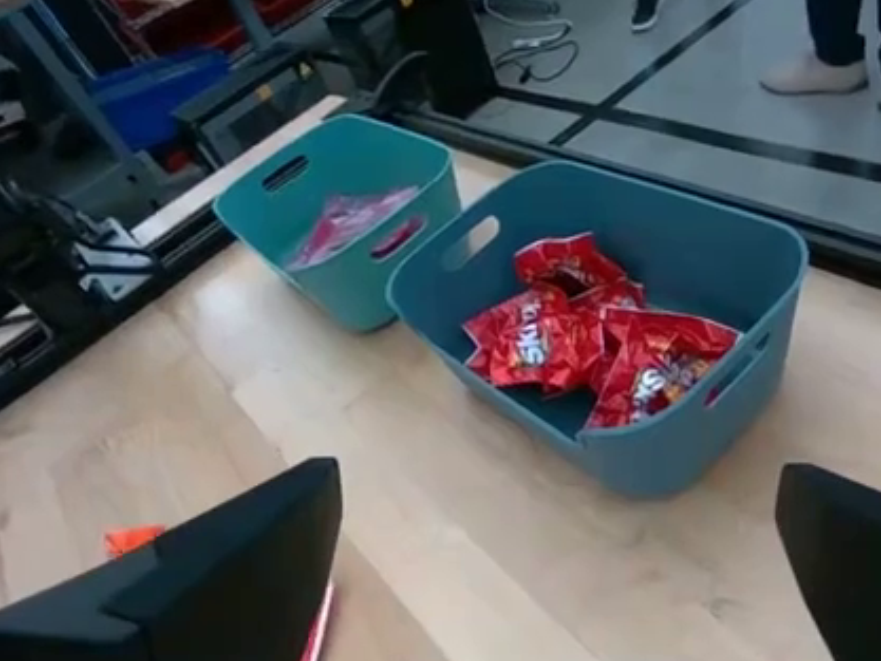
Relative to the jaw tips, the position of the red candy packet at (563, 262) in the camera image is higher.
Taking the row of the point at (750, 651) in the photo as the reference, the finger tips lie above it.
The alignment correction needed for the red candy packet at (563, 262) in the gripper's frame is 2.8 centimeters to the right and 3.3 centimeters down.
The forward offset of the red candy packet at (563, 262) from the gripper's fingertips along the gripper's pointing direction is 31.1 centimeters.
